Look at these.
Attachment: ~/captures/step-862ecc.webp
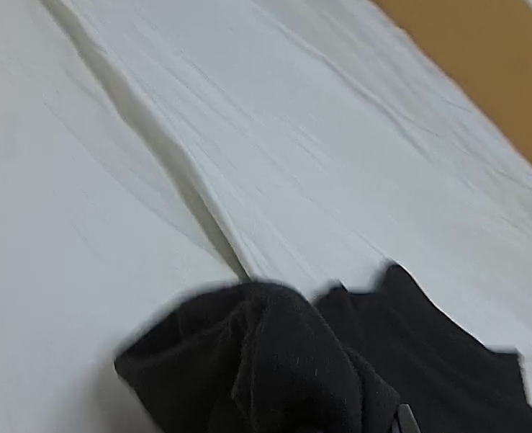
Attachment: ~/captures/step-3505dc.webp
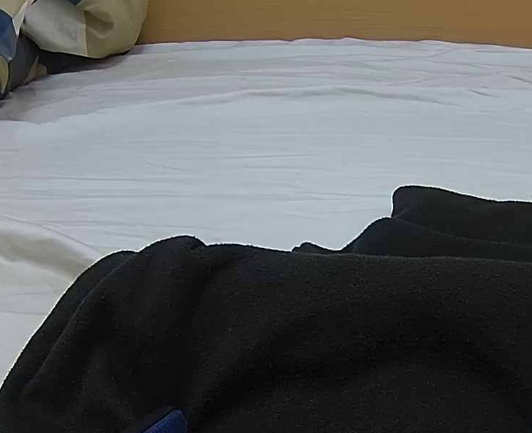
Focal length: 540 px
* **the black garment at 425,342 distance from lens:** 14.8 cm
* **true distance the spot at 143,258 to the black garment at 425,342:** 9.4 cm
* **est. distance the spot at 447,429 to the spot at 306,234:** 17.8 cm
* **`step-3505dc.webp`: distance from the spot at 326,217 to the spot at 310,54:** 53.9 cm
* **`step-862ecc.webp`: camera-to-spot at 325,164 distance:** 49.0 cm
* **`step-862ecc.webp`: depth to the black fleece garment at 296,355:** 11.6 cm
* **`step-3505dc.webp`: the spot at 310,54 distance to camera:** 79.6 cm
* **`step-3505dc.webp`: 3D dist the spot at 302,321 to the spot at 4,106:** 70.0 cm
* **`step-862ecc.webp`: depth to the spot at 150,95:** 39.0 cm
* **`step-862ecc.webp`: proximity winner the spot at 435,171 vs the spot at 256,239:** the spot at 256,239
